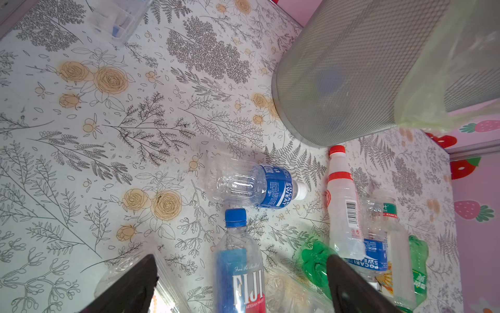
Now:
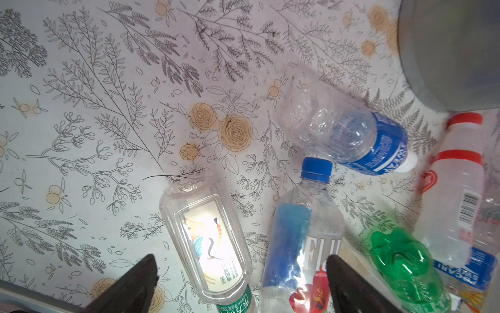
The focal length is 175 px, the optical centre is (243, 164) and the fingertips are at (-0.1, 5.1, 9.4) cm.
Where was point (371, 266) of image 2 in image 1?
[308, 279]
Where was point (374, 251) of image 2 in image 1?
[304, 267]
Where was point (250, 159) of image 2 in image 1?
[183, 222]
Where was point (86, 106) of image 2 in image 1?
[17, 220]
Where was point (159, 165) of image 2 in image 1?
[97, 253]
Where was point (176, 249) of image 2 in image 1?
out of view
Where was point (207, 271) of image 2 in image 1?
out of view
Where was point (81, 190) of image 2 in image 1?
[11, 305]
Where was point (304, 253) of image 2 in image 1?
[234, 292]
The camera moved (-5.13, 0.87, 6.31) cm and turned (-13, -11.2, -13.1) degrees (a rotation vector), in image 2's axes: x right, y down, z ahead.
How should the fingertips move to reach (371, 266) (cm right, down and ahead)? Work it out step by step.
Same point in image 1: (308, 279)
Lens distortion: small
Without the rotation = (308, 279) rotated by (13, 11.2, 13.1) degrees = (316, 249)
Disparity in x = 316 − 371 = -55 px
Pixels from centre = 316 − 243 = 73 px
Depth = (focal length × move right − pixels from centre × move ahead) / disparity = (175 × (-5.13) − 73 × 6.31) / (-55) = (-897.75 − 460.63) / (-55) = -1358.38 / (-55) = 24.7 cm
Right of the camera ≈ 18.2 cm
Down from the camera ≈ 13.4 cm
From the fingertips = (right, down, depth) − fingertips = (18.2, 13.4, 24.7) − (-0.1, 5.1, 9.4) = (18.3, 8.3, 15.3) cm
Between the fingers? no
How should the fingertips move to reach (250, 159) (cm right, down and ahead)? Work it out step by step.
Same point in image 1: (183, 222)
Lens distortion: small
Without the rotation = (183, 222) rotated by (13, 11.2, 13.1) degrees = (215, 169)
Disparity in x = 215 − 250 = -35 px
Pixels from centre = 215 − 243 = -28 px
Depth = (focal length × move right − pixels from centre × move ahead) / disparity = (175 × (-5.13) − (-28) × 6.31) / (-35) = (-897.75 − (-176.68)) / (-35) = -721.07 / (-35) = 20.6 cm
Right of the camera = (x − centre x) × depth / focal length = (250 − 243) × 20.6 / 175 = 0.8 cm
Down from the camera = (y − centre y) × depth / focal length = (159 − 164) × 20.6 / 175 = -0.6 cm
From the fingertips = (right, down, depth) − fingertips = (0.8, -0.6, 20.6) − (-0.1, 5.1, 9.4) = (0.9, -5.7, 11.2) cm
Between the fingers? no
